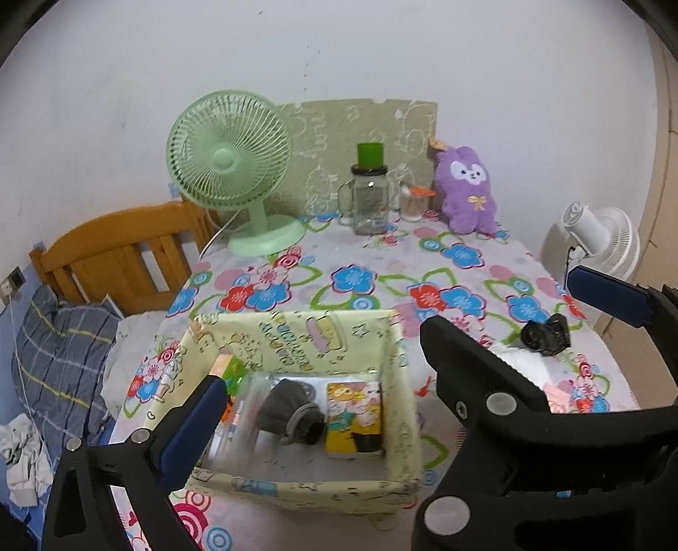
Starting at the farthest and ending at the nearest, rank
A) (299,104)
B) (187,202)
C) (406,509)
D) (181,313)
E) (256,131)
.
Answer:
(187,202) → (299,104) → (181,313) → (256,131) → (406,509)

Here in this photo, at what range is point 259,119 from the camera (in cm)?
36.7

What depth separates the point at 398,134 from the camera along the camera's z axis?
0.581 meters

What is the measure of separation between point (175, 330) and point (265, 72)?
558mm

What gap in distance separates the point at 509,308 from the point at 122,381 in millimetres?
691

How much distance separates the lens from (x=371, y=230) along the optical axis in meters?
0.561

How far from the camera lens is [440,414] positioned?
0.795 ft

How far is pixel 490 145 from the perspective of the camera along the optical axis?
0.583 metres

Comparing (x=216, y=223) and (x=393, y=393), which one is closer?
(x=393, y=393)

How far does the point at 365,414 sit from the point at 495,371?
0.621 ft

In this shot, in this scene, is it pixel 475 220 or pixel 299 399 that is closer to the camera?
pixel 299 399

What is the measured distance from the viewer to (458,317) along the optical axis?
355mm

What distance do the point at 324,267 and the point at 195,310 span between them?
0.233 metres

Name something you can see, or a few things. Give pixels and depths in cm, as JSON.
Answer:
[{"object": "box", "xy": [400, 416], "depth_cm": 16.4}]

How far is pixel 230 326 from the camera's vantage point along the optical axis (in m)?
0.245

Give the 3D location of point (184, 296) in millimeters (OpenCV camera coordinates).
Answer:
(-278, 33, 443)

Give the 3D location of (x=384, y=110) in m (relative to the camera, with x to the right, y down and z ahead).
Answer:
(0.102, -0.381, 0.548)

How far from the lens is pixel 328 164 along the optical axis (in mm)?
619
